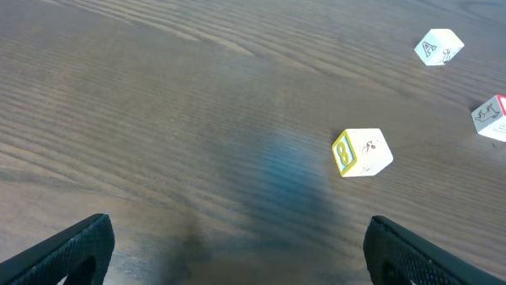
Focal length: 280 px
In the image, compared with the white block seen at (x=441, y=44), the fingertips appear lower.
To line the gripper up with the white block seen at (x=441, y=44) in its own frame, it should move 9.1 in to the right and 1.0 in up.
